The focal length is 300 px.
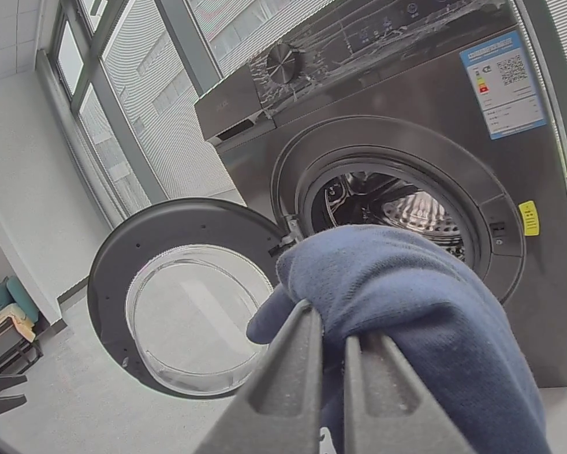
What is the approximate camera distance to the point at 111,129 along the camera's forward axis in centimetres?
259.2

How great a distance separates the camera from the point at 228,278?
576 mm

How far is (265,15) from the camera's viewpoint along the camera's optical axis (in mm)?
1132

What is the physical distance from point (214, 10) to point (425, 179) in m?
1.492

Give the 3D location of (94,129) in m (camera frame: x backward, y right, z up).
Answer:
(-3.144, -2.247, 0.999)

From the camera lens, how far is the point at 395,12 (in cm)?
25.0

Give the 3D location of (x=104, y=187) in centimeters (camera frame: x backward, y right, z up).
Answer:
(-348.0, -220.2, 37.9)

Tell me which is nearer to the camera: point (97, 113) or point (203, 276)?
point (203, 276)

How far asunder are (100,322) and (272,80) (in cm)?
55.4

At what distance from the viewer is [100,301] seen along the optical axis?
55.1 centimetres

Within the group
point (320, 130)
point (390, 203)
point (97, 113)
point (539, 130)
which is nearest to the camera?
point (539, 130)

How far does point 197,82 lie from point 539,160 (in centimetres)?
155.4

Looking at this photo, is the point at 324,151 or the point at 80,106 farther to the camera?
the point at 80,106

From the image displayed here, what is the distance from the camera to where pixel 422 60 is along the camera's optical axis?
0.269 metres

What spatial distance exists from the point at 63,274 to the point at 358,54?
4048 millimetres

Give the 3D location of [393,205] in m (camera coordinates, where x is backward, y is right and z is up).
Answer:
(-0.801, 0.301, 0.052)

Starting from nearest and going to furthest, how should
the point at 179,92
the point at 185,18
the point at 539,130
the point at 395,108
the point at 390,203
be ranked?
the point at 539,130
the point at 395,108
the point at 390,203
the point at 185,18
the point at 179,92

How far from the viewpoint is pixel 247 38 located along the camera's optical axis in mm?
1262

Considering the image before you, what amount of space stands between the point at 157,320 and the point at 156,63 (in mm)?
1881

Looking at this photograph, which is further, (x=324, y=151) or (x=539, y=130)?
(x=324, y=151)

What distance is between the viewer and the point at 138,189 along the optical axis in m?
2.964

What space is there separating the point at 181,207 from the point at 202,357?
0.300 m

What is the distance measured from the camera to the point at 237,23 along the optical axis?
1.248 m
